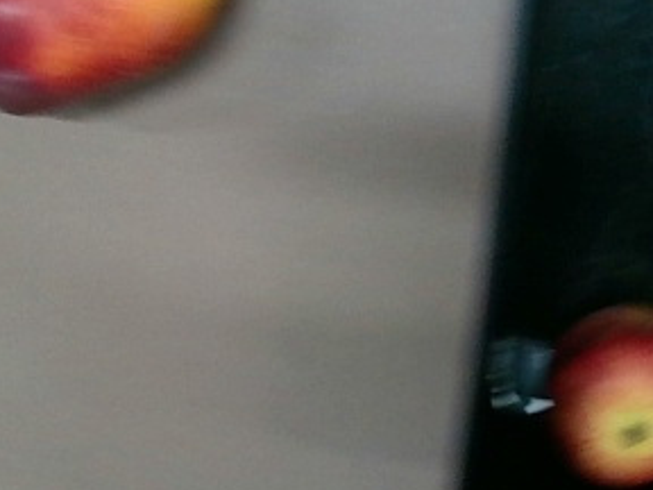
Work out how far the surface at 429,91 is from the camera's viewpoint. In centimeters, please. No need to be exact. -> approx. 38 centimeters
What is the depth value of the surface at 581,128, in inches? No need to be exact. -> approx. 14 inches
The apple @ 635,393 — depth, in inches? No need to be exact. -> approx. 13 inches
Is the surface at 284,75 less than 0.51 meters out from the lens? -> yes
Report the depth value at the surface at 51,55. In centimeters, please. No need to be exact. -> approx. 34 centimeters
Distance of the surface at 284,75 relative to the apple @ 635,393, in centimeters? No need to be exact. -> approx. 20 centimeters
